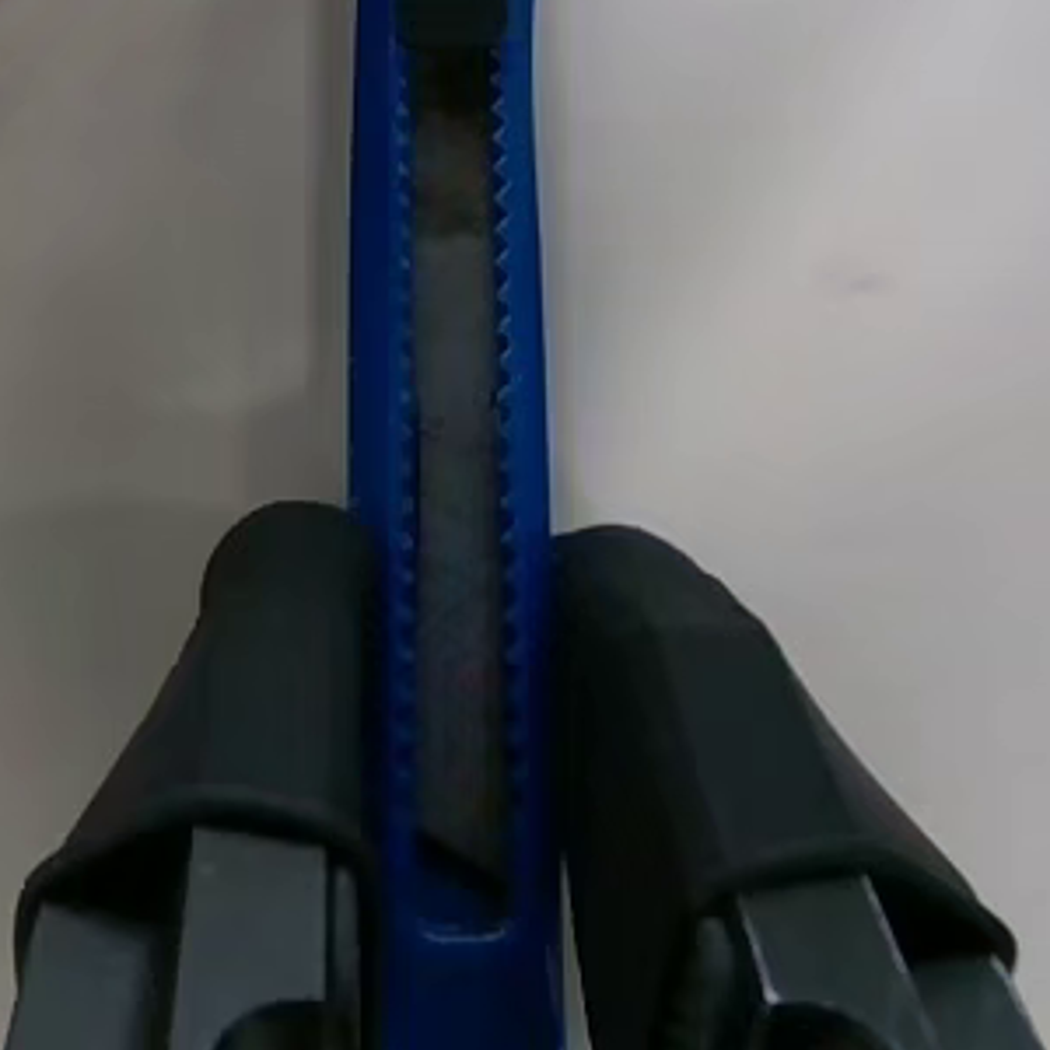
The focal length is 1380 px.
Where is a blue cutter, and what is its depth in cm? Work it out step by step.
Position in the image: (449, 348)
Opposite edges: (353, 426), (545, 421)
Span in the image = √((545 − 353)² + (426 − 421)²) = 192 px
True span ≈ 1.4 cm
Distance from the camera = focal length × true span / span in the image = 1380 × 1.4 / 192 = 10.1 cm
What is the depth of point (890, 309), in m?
0.11
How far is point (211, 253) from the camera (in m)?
0.11
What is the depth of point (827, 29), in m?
0.12
